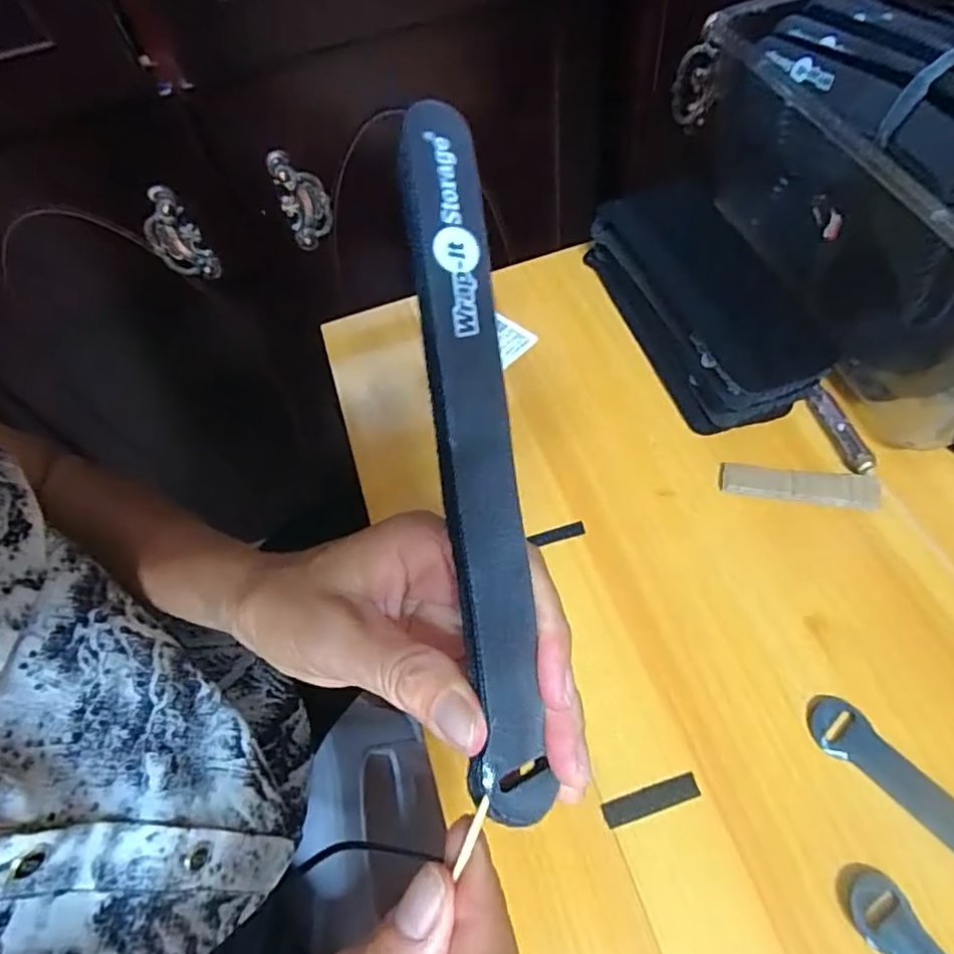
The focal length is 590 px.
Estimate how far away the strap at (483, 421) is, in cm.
16.4
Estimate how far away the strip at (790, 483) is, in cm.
36.0
